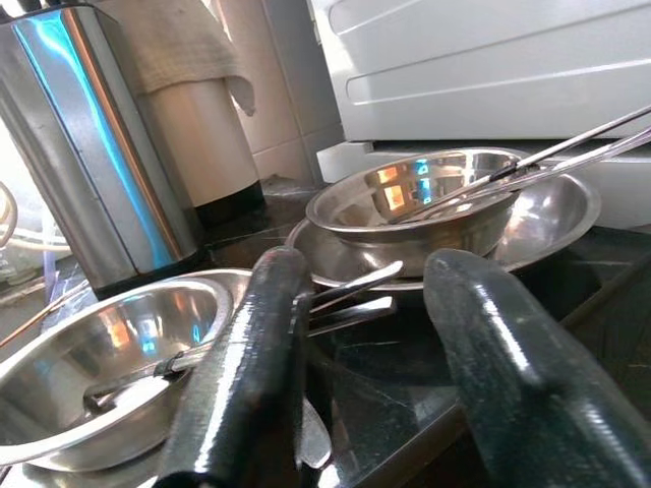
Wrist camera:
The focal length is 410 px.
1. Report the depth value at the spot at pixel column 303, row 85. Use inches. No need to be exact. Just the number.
28
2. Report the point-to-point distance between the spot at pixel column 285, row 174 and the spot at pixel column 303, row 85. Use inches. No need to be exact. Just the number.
6
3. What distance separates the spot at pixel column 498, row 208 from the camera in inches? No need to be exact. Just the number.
9
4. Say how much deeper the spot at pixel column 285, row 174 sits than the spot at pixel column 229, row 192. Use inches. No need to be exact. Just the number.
8
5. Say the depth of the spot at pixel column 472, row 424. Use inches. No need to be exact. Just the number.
3
